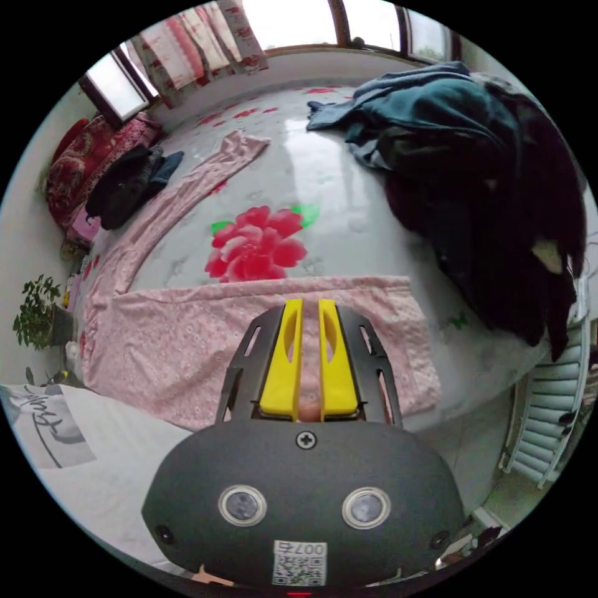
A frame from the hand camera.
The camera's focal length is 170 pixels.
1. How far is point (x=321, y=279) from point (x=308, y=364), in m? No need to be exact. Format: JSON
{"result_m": 0.13}
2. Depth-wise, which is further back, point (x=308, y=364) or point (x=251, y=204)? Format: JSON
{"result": "point (x=251, y=204)"}
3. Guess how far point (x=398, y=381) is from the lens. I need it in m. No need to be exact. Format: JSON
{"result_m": 0.22}
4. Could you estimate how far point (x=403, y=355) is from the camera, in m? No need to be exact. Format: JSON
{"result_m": 0.23}
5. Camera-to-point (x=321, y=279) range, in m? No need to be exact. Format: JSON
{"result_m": 0.28}
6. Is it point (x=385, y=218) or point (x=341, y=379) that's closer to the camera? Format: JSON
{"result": "point (x=341, y=379)"}
